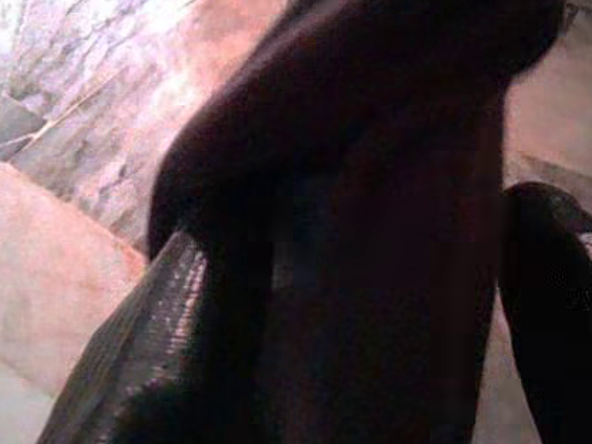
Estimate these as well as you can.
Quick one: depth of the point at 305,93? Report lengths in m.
0.067 meters
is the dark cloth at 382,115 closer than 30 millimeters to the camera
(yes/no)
No
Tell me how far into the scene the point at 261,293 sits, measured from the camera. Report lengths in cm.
7.5 centimeters
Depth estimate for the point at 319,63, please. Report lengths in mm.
65 millimeters
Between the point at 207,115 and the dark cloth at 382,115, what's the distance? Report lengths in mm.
22 millimeters
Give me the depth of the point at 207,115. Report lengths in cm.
7.3 centimeters
